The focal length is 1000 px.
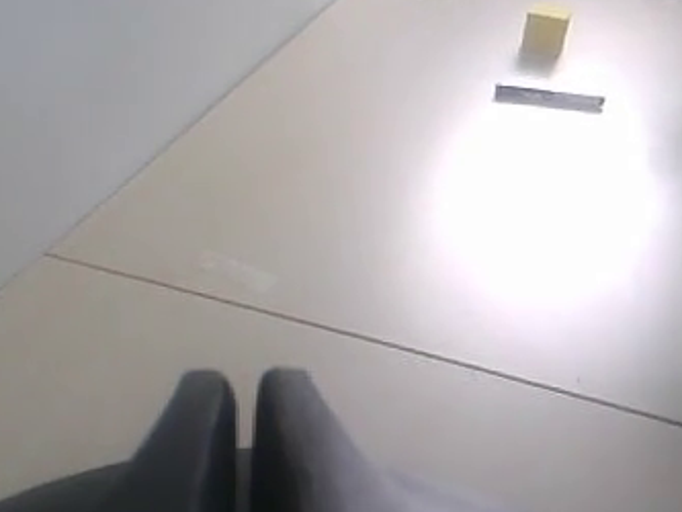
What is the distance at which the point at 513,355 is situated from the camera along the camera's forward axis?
77.0cm

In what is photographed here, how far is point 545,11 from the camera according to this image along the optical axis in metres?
1.424

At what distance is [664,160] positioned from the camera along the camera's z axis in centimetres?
109.7

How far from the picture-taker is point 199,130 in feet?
3.497

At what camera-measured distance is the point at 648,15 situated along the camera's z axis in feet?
5.035

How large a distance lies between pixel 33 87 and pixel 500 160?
0.525 m

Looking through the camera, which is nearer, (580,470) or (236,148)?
(580,470)

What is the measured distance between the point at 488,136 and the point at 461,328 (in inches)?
15.09

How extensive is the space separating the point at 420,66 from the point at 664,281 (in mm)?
517

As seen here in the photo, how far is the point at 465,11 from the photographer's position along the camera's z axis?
150.0cm

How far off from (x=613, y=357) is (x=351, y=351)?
19.6 cm

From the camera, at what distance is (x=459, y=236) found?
3.021 feet

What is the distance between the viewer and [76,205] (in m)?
0.830

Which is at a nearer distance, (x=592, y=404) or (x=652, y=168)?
(x=592, y=404)

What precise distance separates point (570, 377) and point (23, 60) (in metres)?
0.453

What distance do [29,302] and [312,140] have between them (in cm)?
40.2

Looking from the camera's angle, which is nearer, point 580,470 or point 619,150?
point 580,470

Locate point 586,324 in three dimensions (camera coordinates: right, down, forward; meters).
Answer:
(0.191, 0.053, 0.815)

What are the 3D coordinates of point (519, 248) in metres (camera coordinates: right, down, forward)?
(0.156, -0.007, 0.909)

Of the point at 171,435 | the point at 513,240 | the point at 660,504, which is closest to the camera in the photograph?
the point at 171,435

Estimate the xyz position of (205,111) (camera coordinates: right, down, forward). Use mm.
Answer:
(-149, -159, 1096)

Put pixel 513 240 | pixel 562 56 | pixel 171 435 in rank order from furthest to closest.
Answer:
pixel 562 56 → pixel 513 240 → pixel 171 435

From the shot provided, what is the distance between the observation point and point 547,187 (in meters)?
1.023
